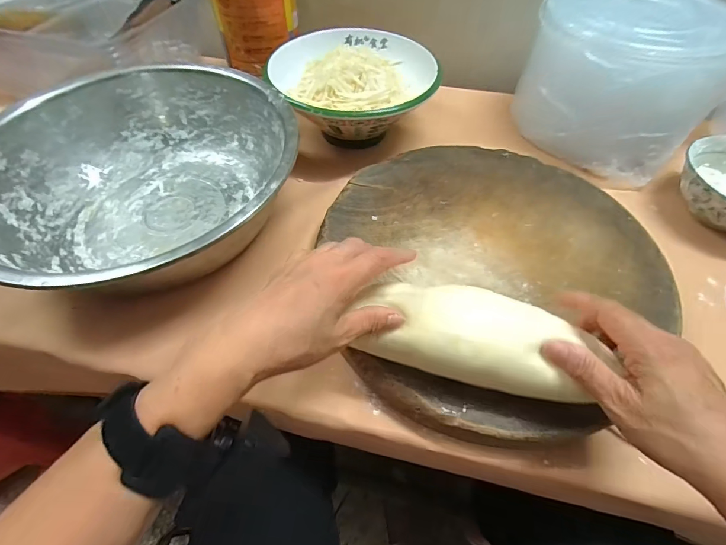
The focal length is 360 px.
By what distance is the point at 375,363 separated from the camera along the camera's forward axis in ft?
1.026

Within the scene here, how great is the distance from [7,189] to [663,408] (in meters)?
0.622

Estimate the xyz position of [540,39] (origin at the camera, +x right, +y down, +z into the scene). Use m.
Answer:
(0.243, -0.318, 0.498)

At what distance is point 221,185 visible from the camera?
1.637 feet

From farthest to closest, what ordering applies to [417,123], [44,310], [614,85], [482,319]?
[417,123] → [614,85] → [44,310] → [482,319]

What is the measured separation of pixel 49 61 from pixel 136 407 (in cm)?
65.6

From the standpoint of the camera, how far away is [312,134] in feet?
1.826

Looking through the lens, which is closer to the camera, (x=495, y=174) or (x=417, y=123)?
(x=495, y=174)

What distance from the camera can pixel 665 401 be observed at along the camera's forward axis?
0.676 feet

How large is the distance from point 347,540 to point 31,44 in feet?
3.632

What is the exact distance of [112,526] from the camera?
0.624 ft

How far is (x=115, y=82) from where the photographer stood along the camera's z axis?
0.482 meters

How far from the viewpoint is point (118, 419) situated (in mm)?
209

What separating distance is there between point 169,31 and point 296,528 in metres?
0.781

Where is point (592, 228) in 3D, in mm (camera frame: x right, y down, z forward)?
(254, -48, 405)

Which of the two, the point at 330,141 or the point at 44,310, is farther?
the point at 330,141

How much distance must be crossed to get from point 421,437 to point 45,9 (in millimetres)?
891

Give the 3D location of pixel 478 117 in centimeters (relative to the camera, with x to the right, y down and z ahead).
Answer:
(19.7, -26.4, 62.3)

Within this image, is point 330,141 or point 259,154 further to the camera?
point 330,141

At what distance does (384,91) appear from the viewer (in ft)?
1.519

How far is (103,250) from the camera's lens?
0.434 metres

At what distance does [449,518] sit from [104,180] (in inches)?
36.97

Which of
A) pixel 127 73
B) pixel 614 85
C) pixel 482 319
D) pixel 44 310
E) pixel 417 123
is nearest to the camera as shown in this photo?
pixel 482 319
